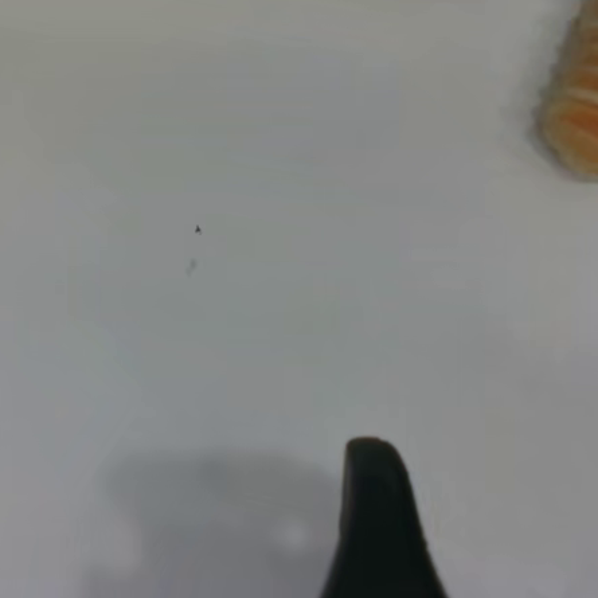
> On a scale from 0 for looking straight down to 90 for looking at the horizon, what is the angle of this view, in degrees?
13
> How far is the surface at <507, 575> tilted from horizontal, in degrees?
0
